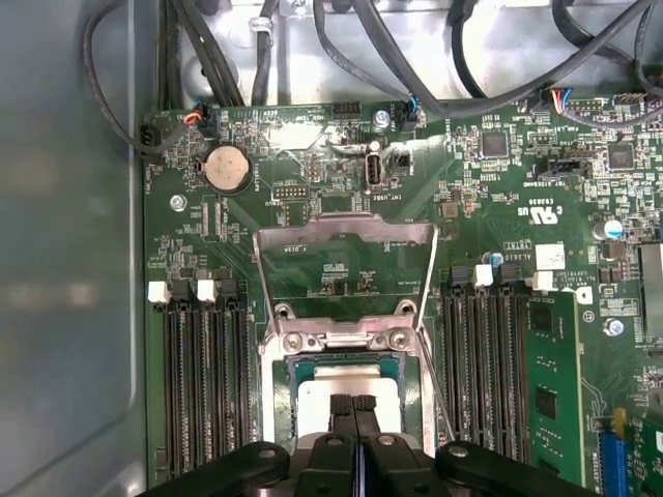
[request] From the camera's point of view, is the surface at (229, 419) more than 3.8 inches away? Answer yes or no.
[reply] Yes
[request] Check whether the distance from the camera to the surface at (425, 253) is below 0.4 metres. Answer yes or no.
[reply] Yes
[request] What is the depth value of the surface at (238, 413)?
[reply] ~181 millimetres
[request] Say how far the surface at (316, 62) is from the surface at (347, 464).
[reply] ~183 millimetres
